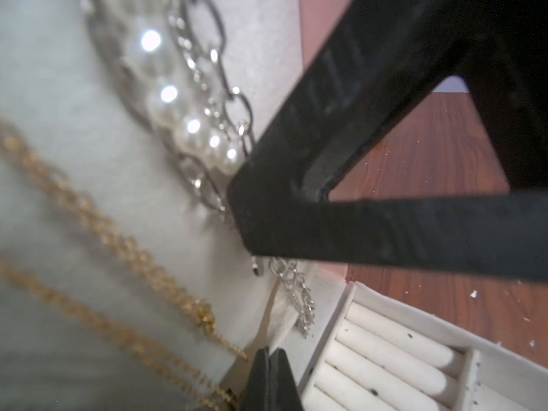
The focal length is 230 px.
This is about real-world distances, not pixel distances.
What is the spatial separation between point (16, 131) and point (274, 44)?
66 mm

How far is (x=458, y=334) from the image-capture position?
0.429 ft

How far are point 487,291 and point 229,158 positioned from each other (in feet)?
0.808

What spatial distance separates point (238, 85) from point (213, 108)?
1.1 centimetres

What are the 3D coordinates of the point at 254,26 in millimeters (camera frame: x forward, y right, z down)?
(67, -5, -46)

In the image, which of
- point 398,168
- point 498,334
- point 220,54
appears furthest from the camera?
point 398,168

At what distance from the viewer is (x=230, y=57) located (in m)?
0.065

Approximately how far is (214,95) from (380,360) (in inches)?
6.48

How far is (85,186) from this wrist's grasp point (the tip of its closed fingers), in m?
0.083

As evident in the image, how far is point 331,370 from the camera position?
0.144m

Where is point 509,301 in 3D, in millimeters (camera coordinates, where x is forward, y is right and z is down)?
(191, 192, 74)

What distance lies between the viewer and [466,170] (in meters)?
0.305

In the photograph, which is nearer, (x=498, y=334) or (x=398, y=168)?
(x=498, y=334)

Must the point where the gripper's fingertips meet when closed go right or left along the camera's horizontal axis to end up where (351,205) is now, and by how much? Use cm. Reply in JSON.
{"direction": "right", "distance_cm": 1.7}

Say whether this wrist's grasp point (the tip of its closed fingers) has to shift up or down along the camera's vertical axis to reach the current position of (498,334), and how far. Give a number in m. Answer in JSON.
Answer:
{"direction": "down", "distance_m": 0.035}

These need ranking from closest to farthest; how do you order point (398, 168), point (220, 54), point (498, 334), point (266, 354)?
point (220, 54), point (266, 354), point (498, 334), point (398, 168)

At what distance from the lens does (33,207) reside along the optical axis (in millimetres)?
41

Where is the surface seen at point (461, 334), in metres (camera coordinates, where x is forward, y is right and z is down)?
(0.130, 0.106, 0.069)

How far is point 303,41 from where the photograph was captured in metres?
0.080

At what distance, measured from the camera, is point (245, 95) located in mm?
73

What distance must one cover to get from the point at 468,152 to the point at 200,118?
39.0 cm

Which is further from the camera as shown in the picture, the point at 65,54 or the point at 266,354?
the point at 266,354

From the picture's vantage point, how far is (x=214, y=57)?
6.1 centimetres

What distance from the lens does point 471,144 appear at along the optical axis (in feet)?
1.100

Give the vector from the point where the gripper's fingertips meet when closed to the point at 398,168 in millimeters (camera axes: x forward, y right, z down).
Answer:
(231, 172, -102)

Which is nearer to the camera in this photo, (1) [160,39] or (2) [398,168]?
(1) [160,39]
